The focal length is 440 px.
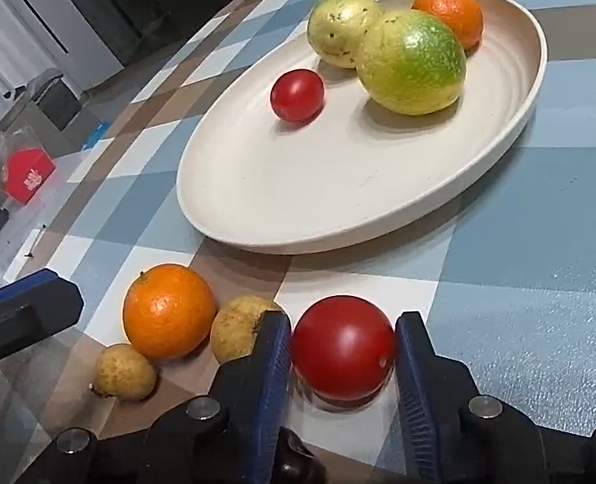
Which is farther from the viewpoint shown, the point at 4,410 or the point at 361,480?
the point at 4,410

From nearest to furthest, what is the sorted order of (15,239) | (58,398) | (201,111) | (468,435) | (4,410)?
(468,435) < (58,398) < (4,410) < (201,111) < (15,239)

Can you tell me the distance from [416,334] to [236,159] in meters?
0.175

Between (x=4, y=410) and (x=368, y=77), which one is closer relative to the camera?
(x=368, y=77)

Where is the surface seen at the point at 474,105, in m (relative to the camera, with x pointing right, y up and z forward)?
(0.080, 0.062, 0.182)

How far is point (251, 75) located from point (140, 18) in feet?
8.805

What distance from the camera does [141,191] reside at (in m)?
0.317

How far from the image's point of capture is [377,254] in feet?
0.542

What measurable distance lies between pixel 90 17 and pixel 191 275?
10.248ft

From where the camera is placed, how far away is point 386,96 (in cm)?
17.9

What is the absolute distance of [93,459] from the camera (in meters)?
0.069

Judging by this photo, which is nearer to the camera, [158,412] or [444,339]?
[444,339]

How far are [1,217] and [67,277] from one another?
34.18 inches

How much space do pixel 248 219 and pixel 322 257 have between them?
4.9cm

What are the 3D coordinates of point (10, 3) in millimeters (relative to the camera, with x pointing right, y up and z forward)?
(-2324, 1793, 2514)

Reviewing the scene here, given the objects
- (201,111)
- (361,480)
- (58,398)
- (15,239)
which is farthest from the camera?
(15,239)

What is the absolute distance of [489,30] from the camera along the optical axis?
198 millimetres

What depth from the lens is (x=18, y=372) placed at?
260mm

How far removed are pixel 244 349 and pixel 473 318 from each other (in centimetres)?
7.5

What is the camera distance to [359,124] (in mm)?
217

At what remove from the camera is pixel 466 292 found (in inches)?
5.36

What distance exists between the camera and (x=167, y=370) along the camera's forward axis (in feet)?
0.608

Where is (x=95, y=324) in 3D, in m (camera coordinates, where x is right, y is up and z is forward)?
(-0.121, -0.050, 0.239)
